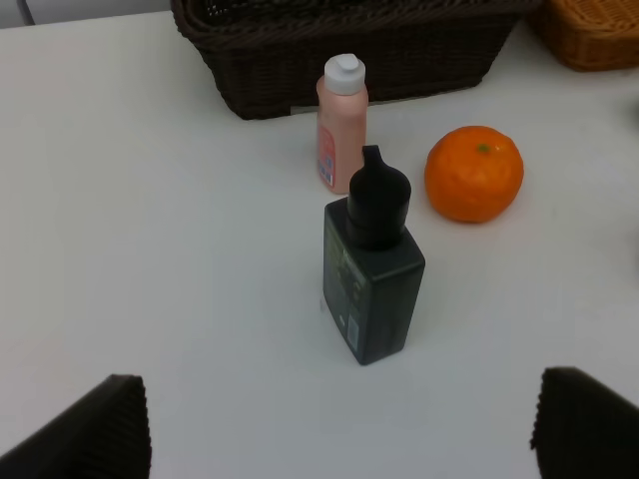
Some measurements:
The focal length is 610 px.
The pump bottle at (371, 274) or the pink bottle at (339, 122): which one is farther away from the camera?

pink bottle

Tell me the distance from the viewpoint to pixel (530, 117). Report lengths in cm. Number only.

52.7

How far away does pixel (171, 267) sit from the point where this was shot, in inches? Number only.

17.0

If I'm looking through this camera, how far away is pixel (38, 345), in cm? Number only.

39.3

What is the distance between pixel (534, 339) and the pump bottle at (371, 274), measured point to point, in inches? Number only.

6.2

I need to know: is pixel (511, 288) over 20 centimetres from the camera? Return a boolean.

True

